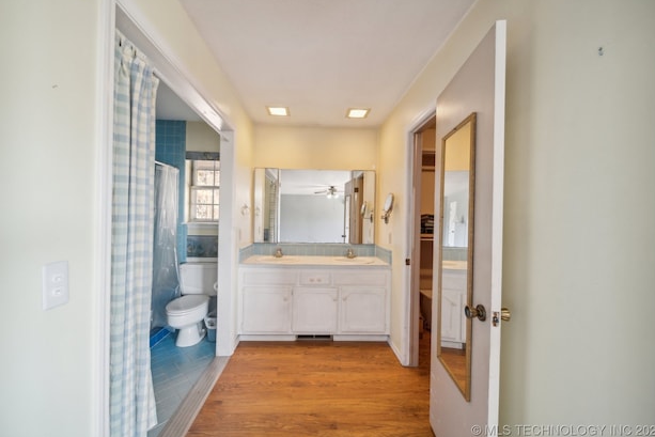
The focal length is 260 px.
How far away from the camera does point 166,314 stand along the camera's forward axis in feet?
8.94

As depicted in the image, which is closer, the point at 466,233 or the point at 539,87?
the point at 539,87

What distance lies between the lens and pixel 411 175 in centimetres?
233

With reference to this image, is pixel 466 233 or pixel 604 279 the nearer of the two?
pixel 604 279

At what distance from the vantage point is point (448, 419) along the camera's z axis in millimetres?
1373

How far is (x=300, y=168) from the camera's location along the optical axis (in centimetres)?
328

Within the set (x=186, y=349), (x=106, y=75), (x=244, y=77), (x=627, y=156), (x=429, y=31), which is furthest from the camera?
(x=186, y=349)

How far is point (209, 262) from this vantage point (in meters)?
3.14

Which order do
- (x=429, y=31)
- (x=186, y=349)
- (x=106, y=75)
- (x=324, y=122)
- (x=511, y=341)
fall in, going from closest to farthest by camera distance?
(x=106, y=75), (x=511, y=341), (x=429, y=31), (x=186, y=349), (x=324, y=122)

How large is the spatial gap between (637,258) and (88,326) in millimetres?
1707

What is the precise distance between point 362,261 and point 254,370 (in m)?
1.53

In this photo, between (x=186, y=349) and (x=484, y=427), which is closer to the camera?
(x=484, y=427)

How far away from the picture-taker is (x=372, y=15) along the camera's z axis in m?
1.46

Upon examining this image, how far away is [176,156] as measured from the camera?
3166 millimetres

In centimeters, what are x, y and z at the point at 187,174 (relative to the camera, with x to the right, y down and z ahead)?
(-175, -55, 322)

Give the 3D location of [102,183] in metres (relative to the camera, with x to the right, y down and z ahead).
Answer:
(-0.78, -0.12, 0.89)

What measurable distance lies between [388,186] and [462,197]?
1.58 meters

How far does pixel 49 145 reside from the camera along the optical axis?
2.43 ft

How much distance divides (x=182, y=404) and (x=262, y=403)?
0.55 meters

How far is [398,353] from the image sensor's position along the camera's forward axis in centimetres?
247

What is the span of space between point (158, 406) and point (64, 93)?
1.99m

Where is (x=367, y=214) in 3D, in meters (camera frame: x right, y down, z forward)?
(0.50, -0.06, 3.30)

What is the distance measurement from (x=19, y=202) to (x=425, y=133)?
10.8 feet
